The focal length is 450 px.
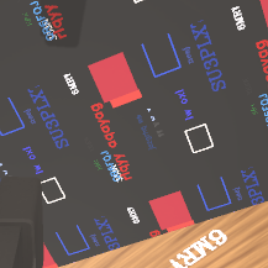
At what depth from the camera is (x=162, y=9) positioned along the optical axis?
127 millimetres

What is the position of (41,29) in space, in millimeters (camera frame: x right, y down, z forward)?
(-27, -31, 127)

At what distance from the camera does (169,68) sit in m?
0.135

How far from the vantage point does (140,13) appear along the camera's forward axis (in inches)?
4.99

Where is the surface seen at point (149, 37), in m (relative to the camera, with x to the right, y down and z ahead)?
(0.005, -0.028, 0.130)

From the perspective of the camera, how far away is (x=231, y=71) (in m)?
0.136

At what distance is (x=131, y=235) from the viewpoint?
0.531 ft

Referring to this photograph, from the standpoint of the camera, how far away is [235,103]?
0.141 m

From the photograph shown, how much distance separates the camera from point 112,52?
0.432 feet

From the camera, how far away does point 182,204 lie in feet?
0.515

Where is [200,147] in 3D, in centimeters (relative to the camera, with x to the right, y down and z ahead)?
(2.1, 0.4, 14.7)

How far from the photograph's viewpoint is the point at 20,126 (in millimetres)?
141
